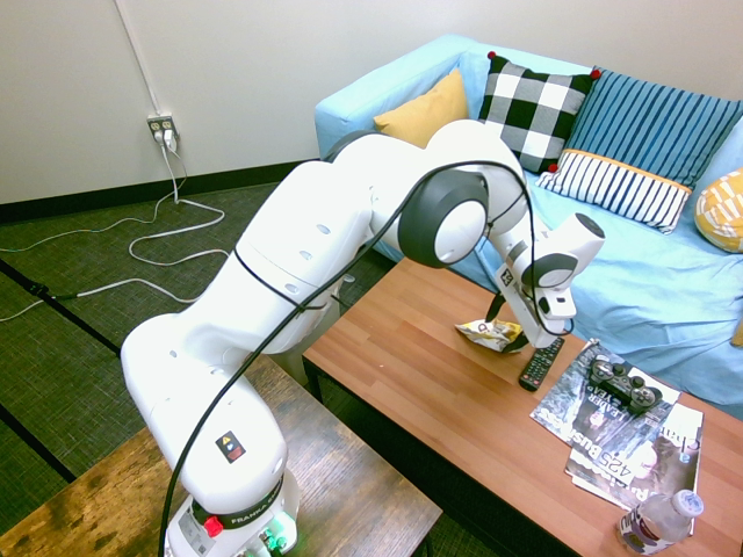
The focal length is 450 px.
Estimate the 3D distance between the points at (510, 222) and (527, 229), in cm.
22.5
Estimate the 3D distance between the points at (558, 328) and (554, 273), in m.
0.157
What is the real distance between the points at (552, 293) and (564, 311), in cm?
4.2
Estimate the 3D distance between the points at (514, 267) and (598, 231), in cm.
15.6
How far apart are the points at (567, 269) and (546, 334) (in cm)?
15.8
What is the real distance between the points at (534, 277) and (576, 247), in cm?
9.1
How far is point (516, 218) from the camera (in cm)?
58.3
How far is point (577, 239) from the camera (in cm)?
77.4
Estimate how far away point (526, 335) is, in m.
0.929
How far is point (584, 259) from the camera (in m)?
0.803
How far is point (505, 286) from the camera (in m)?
0.986
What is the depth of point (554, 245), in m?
0.763
